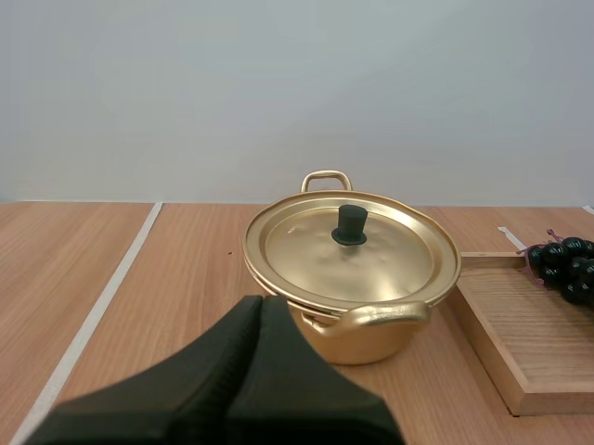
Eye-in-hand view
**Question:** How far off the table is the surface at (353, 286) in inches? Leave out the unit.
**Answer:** 2.9

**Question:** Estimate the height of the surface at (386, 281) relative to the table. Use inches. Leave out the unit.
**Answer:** 2.9

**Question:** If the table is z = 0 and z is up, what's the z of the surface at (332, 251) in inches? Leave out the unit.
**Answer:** 3.1

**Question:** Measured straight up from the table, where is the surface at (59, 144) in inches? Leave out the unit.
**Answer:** 3.0

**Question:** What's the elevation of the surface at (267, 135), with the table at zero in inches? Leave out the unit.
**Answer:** 3.7

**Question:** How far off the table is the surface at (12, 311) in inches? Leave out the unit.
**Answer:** 0.0

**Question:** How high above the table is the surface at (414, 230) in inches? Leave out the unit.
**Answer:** 2.7

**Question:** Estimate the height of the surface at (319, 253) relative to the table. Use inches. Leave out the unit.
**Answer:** 3.0

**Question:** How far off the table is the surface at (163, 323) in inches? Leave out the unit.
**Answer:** 0.0

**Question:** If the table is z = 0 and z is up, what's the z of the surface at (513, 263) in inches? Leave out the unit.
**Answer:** 0.6

